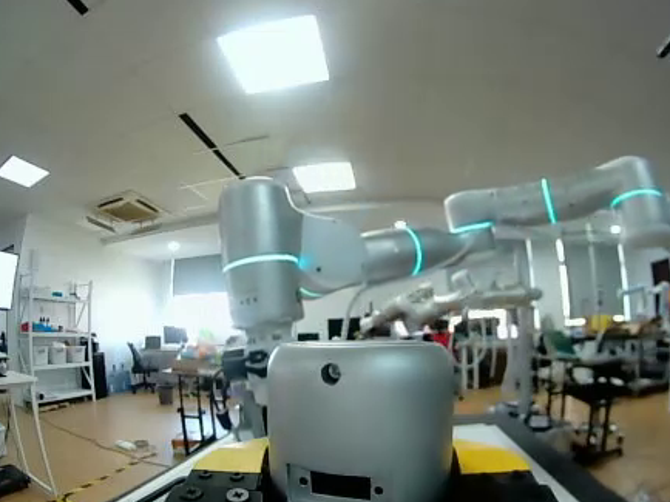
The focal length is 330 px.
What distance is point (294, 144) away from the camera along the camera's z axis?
2888 millimetres

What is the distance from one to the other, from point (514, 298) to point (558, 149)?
6.129ft

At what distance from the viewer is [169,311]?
510.9cm

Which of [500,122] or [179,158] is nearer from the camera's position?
[500,122]

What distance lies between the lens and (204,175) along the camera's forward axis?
328.3cm

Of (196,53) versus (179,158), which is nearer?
(196,53)

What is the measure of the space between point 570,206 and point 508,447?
507 millimetres

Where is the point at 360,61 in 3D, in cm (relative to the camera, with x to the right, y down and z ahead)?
(13.3, -126.4, 189.6)

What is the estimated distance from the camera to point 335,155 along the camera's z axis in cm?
310.9

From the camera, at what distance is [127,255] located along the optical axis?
4954 mm

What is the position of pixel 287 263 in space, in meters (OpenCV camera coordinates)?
(-0.057, 0.014, 0.396)

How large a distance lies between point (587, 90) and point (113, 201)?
5038 mm

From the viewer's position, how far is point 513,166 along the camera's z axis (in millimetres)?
3072

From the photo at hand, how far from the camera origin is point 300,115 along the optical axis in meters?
2.46

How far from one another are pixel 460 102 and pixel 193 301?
4.81 m

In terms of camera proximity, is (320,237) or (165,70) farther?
(165,70)

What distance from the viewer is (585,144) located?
7.902 ft
